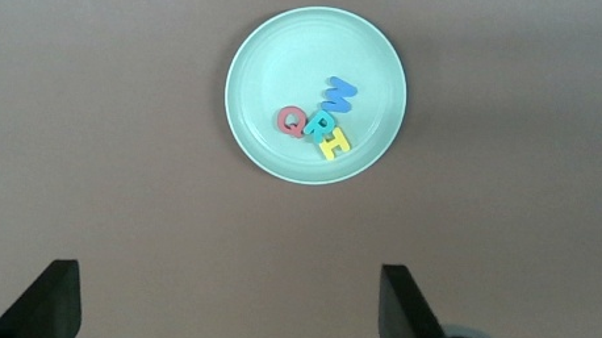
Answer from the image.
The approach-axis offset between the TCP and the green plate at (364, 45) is 412mm.
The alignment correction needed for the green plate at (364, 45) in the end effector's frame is 122mm to the right and 85mm up.
